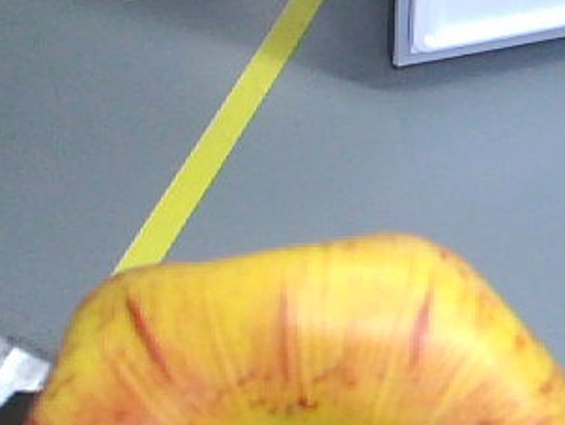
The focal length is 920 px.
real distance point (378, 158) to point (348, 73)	18 cm
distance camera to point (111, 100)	149 cm
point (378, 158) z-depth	138 cm
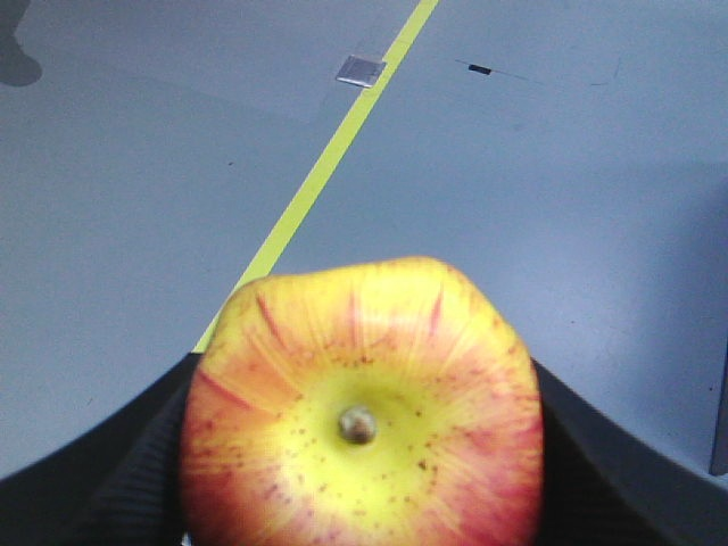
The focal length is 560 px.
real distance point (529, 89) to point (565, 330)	73 cm
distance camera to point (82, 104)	168 cm
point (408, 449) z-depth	9 cm
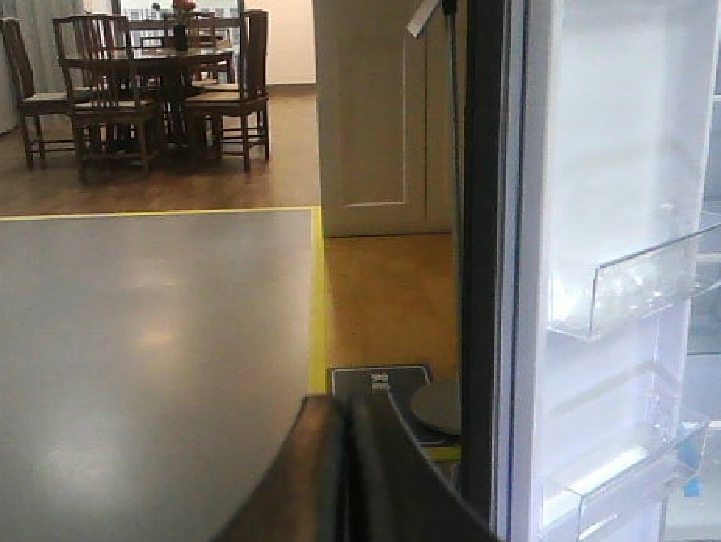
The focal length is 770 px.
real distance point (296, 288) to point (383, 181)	96 cm
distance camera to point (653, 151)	94 cm
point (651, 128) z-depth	92 cm
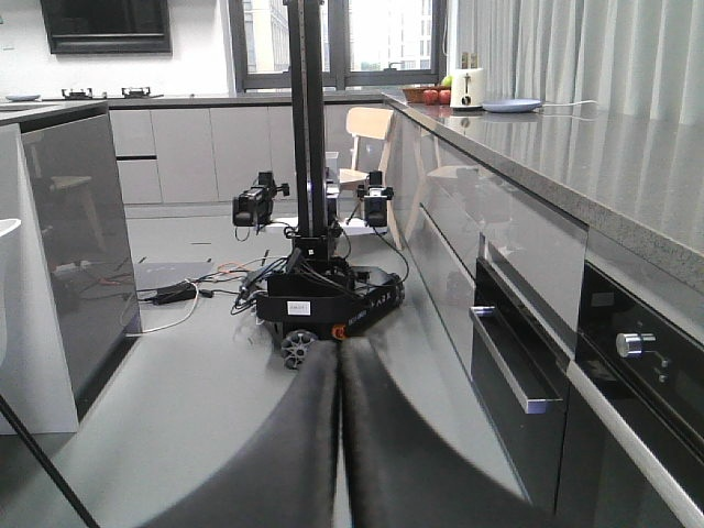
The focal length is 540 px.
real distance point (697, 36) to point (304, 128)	125 cm
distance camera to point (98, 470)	148 cm
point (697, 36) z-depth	152 cm
